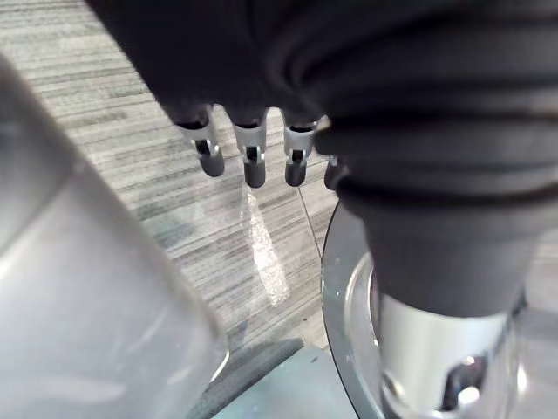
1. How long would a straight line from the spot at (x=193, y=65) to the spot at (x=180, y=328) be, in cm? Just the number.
9.0
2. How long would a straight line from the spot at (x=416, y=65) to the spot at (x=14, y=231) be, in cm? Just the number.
9.8
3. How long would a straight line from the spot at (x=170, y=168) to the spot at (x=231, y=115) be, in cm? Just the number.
40.8
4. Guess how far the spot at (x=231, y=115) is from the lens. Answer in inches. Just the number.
5.2
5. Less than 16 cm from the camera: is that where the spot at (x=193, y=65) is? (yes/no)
yes
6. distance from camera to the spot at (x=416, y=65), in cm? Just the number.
4.6
